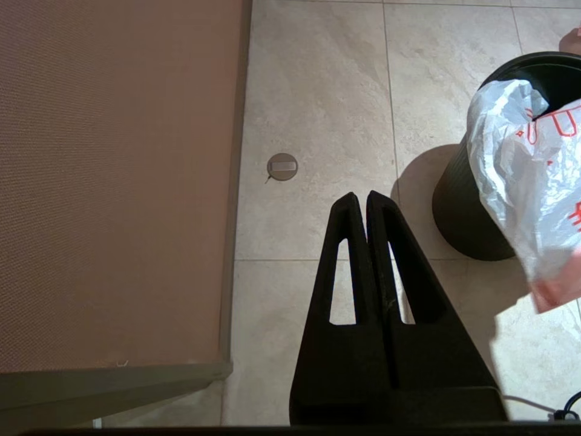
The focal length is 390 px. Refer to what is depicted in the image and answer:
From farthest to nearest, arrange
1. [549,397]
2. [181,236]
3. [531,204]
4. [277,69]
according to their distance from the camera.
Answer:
[277,69], [549,397], [181,236], [531,204]

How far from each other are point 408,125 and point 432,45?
23.9 centimetres

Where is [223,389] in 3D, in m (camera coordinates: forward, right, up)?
(0.616, -0.105, -0.263)

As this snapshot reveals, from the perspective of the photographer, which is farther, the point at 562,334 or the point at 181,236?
the point at 562,334

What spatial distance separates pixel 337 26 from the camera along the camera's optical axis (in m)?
0.917

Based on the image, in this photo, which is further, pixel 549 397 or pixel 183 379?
pixel 549 397

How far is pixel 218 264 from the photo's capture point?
1.981ft

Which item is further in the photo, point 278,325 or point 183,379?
point 278,325

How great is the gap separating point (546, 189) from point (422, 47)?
65.7cm

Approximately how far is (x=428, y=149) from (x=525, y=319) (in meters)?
0.367

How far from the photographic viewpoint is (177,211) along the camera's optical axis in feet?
1.458

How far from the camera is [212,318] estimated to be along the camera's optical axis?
1.828 feet

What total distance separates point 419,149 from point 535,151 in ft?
1.392

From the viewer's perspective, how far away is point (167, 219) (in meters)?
0.413

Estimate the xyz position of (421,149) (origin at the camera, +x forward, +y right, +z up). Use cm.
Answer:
(78.5, 26.4, 14.1)

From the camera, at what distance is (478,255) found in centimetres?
66.9

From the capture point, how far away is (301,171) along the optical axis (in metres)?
0.769

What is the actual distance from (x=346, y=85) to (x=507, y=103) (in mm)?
441

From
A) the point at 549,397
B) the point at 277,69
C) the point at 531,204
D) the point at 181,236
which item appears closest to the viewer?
the point at 531,204

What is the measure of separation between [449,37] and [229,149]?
60.6 centimetres

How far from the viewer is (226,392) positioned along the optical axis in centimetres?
61.3

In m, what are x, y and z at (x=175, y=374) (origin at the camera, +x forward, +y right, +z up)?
(0.418, -0.119, -0.162)

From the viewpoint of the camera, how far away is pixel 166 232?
413mm
